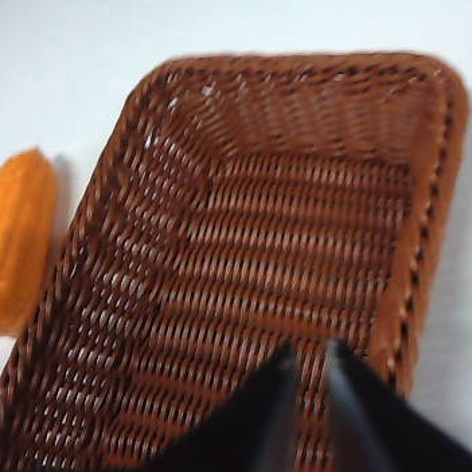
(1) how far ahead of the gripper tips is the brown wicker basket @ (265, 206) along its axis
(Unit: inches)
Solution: 9.6
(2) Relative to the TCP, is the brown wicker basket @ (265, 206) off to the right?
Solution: No.
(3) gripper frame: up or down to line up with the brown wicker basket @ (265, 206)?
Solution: down
